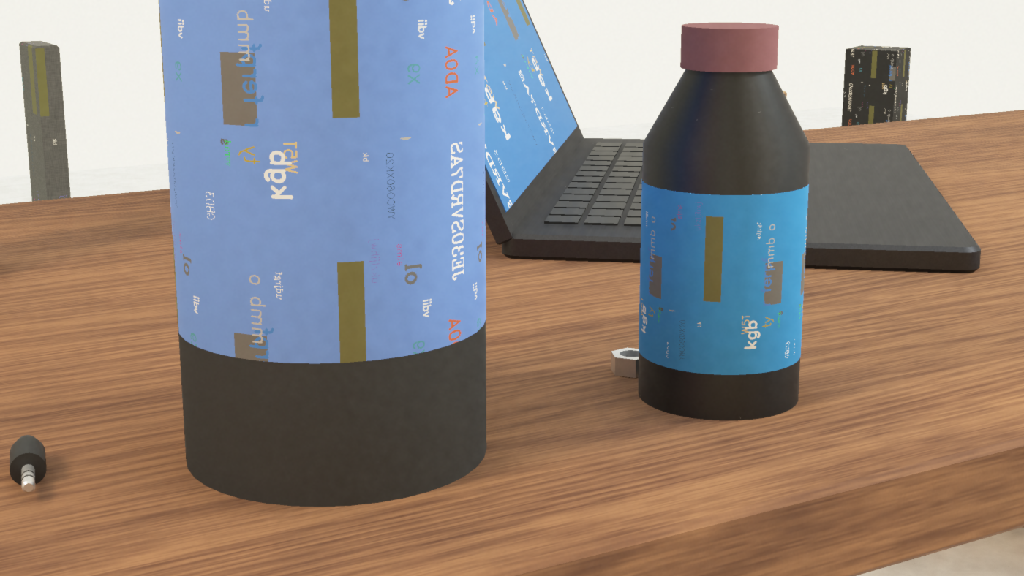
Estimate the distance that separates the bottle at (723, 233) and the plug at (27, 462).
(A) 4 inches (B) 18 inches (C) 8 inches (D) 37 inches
(C)
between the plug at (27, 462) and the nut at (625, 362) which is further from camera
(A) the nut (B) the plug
(A)
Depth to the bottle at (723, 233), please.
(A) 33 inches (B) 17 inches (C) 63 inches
(B)
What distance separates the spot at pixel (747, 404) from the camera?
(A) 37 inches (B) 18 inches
(B)
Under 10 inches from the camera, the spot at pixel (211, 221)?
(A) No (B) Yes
(A)
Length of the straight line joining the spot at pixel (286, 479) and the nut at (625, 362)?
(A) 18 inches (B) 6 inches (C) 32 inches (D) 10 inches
(B)
